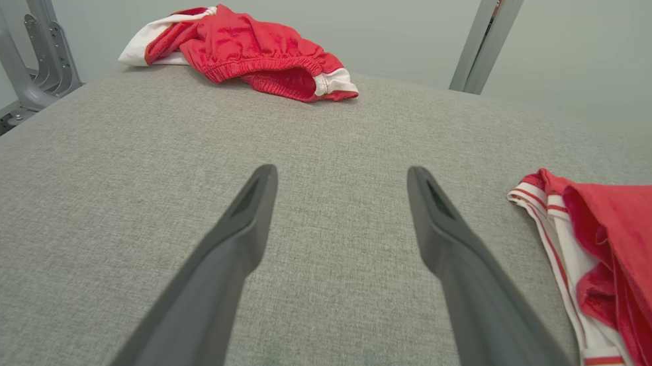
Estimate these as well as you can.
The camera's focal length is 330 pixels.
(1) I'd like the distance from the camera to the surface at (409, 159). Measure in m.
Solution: That's 0.28 m.
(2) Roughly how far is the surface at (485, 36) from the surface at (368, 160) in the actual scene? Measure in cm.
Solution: Somewhere around 55 cm.
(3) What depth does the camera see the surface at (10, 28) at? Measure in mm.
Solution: 686 mm, roughly.
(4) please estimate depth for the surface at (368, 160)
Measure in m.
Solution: I'd say 0.27 m.
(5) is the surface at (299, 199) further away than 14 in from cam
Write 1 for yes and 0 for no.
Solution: 0
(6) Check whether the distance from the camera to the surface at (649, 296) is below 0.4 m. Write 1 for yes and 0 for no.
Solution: 1
